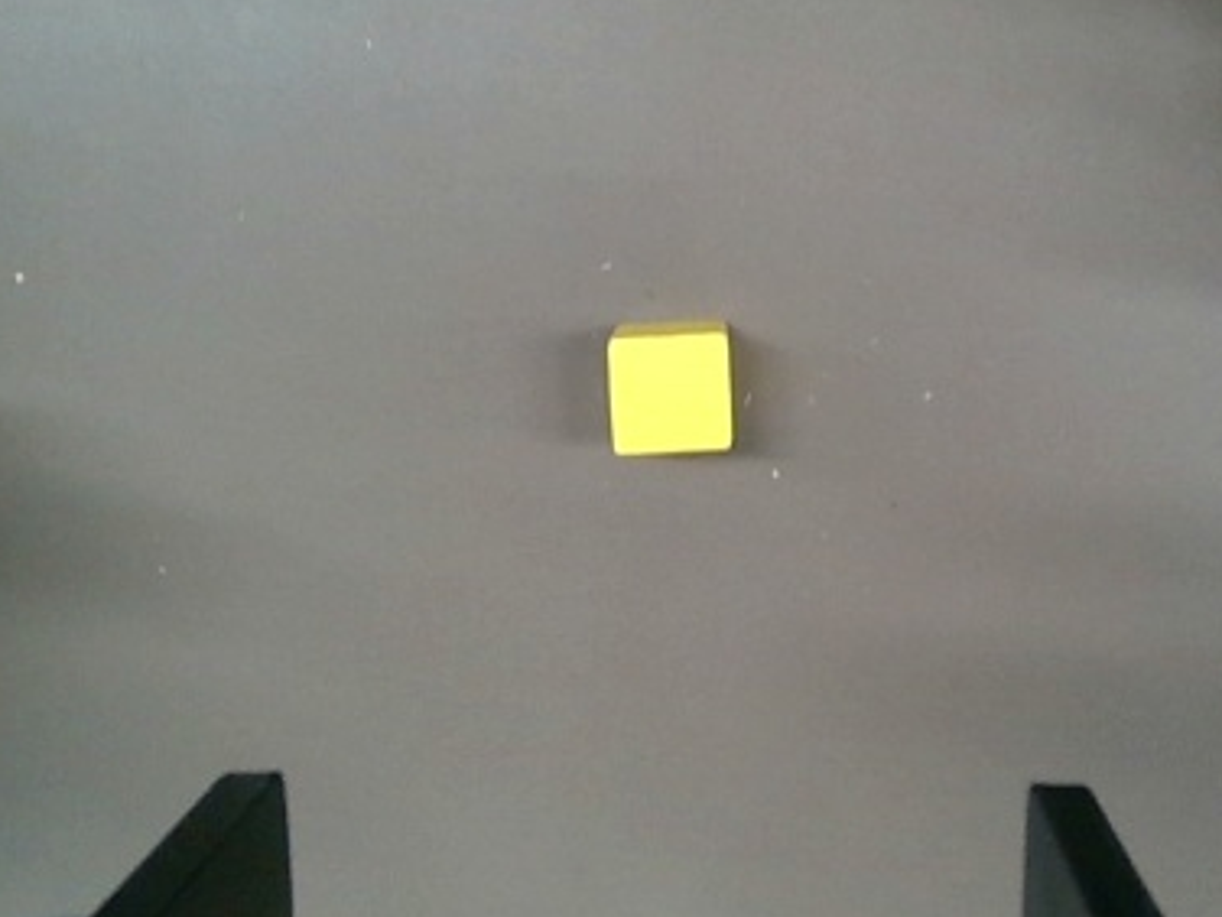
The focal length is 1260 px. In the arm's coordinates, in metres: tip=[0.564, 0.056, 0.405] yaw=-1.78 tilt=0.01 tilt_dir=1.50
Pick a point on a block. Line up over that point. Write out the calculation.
Block: at (674, 388)
Spot straight below the gripper: (725, 399)
Gap right in the picture ≈ -0.021 m
Gap up in the picture ≈ 0.005 m
Picture right, in the arm's axes = (cos(yaw), sin(yaw)) = (cos(-1.78), sin(-1.78)) = (-0.208, -0.978)
Picture up, in the arm's axes = (-sin(yaw), cos(yaw)) = (0.978, -0.208)
Move = gap right · picture right + gap up · picture up = -0.021 · (-0.208, -0.978) + 0.005 · (0.978, -0.208) = (0.009, 0.019) m
New position = tip + move = (0.564, 0.056) + (0.009, 0.019) = (0.573, 0.075) m
Distance to move = √(0.009² + 0.019²) = 0.021 m
Already lined up (within 0.02 m)? 0.021 ≥ 0.02, so no
